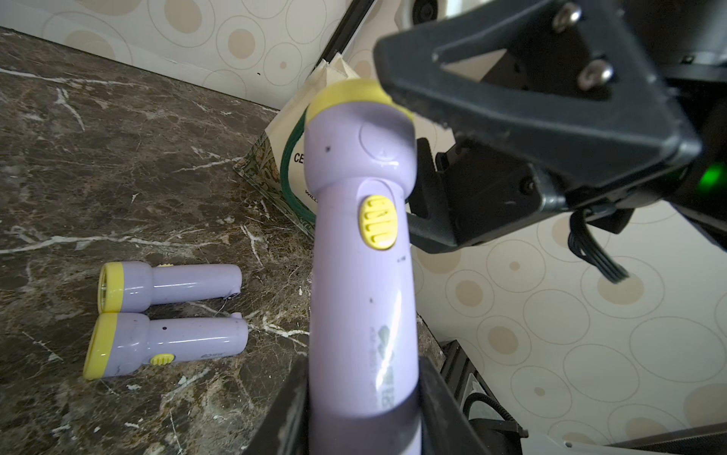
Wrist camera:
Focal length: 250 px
What's the distance to the table at (x=117, y=158) from the camera position, in inches?
12.8 in.
Need the closer of the spot at (x=615, y=343) and the spot at (x=587, y=57) to the camera.
The spot at (x=587, y=57).
Which sits in front relative to the camera, the spot at (x=134, y=374) or the spot at (x=645, y=292)?
The spot at (x=134, y=374).
Find the distance between the spot at (x=109, y=141) and the camera. Report lengths in inches.
13.0 in.
Distance of the spot at (x=615, y=343) relative to the table at (x=117, y=158), in inches?
32.5 in.
Camera-to-spot at (x=614, y=369) range, in inches?
18.1 in.
What's the z-distance of the spot at (x=295, y=427) from the camera, in inches?
2.6 in.
